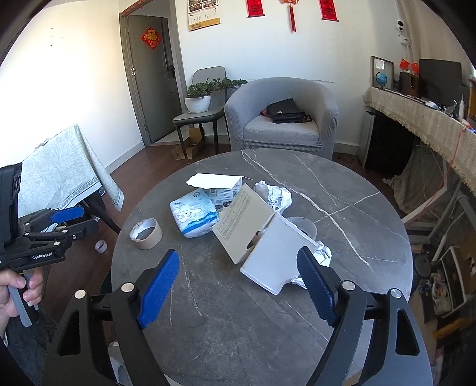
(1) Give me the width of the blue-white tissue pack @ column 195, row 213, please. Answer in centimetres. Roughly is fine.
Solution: About 6 cm
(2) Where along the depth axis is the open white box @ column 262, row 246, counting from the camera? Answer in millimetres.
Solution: About 169 mm
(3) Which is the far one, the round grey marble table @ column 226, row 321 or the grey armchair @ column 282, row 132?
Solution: The grey armchair
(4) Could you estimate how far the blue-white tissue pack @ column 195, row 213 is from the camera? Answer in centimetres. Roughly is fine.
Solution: About 25 cm
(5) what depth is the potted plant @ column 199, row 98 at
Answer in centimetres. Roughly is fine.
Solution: About 127 cm
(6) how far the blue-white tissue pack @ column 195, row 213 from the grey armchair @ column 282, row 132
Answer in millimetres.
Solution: About 942 mm
